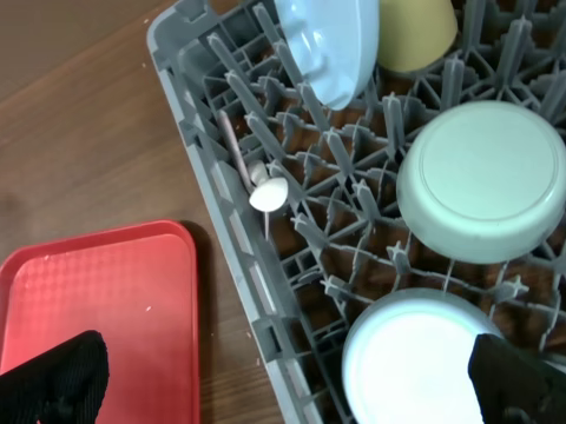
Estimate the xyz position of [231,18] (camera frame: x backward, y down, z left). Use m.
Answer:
(-0.423, -0.216, 0.057)

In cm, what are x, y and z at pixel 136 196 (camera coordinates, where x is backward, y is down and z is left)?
(-47.2, -2.0, 18.0)

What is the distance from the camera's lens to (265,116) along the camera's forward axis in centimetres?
41.4

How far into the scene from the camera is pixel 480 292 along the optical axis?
297 millimetres

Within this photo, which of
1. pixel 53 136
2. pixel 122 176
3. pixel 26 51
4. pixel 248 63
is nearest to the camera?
pixel 248 63

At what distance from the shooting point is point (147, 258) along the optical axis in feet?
1.434

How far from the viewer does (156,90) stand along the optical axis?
51.2 centimetres

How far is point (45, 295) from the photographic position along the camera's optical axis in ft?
1.560

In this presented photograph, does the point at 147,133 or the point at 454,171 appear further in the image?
the point at 147,133

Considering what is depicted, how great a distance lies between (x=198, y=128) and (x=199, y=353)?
0.729 feet

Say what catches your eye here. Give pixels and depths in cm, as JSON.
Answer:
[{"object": "mint-green bowl", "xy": [487, 177], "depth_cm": 24.6}, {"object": "white spoon", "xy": [265, 192], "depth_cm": 28.7}]

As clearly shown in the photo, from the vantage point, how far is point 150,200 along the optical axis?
1.517 feet

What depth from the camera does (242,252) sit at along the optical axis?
30.6 centimetres

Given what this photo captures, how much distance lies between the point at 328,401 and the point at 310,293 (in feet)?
0.301

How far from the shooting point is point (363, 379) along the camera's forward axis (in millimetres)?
250

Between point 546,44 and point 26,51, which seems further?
point 26,51

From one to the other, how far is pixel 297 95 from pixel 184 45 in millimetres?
139

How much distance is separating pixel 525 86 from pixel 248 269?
11.35 inches
